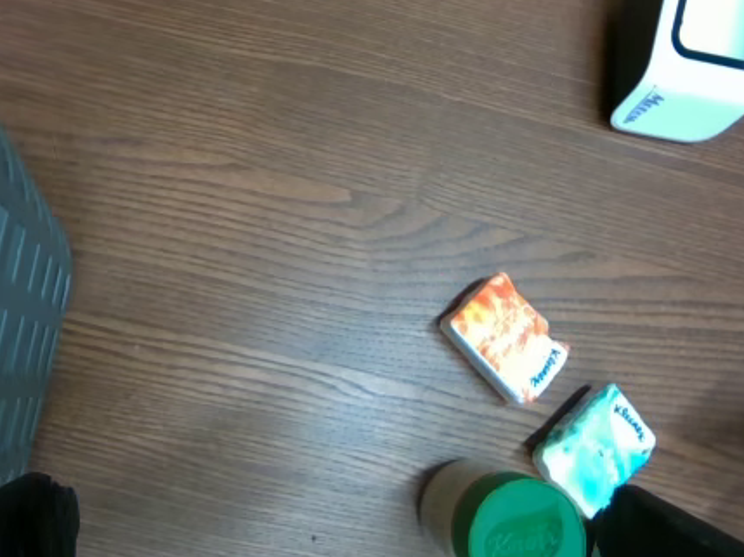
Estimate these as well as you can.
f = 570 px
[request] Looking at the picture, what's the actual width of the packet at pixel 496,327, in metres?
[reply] about 0.054 m
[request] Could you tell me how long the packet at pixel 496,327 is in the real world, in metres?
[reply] about 0.077 m
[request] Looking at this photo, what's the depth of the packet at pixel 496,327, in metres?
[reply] about 0.366 m
